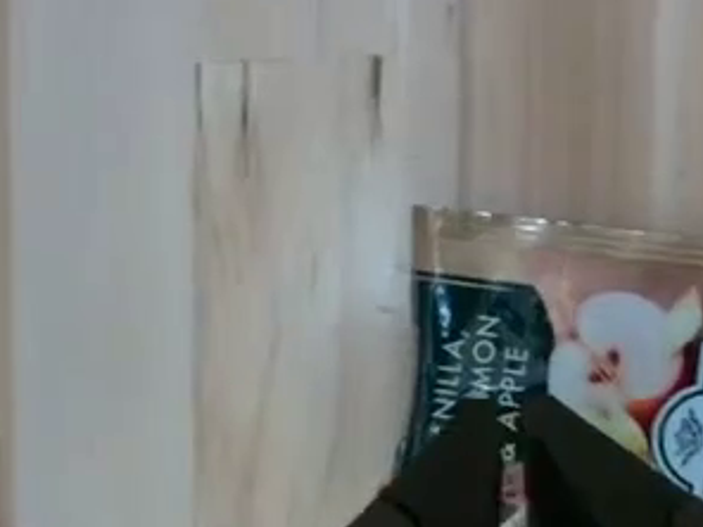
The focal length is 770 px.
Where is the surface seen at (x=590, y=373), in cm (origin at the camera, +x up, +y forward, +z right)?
(-1.9, 12.7, 4.1)

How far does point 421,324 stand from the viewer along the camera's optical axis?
14.0cm

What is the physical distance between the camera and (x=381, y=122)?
143 mm

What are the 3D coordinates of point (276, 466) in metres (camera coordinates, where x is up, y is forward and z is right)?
(-0.040, 0.151, -0.014)

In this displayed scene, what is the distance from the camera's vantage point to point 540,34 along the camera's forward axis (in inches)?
5.22

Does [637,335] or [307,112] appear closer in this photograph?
[637,335]

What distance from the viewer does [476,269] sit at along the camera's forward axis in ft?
0.446

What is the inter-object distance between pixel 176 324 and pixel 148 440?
25mm

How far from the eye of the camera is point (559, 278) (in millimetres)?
130

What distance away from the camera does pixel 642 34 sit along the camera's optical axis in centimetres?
12.7

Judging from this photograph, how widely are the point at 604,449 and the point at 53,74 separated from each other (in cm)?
13.6

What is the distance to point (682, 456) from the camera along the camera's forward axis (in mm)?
122

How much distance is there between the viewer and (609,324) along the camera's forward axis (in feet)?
0.416

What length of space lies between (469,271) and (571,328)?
0.021 metres

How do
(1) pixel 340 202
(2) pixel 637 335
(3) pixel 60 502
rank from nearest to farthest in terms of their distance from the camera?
(2) pixel 637 335 → (1) pixel 340 202 → (3) pixel 60 502

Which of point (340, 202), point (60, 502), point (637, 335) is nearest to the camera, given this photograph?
point (637, 335)

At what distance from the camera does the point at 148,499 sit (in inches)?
6.32

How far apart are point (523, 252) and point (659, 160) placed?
0.091 ft

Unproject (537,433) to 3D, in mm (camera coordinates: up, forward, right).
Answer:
(-20, 89, 22)

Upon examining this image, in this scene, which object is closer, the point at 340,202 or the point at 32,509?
the point at 340,202

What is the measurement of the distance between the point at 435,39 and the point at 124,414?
9.7cm

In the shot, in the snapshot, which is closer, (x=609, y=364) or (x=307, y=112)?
(x=609, y=364)

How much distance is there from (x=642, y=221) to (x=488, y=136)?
0.031m
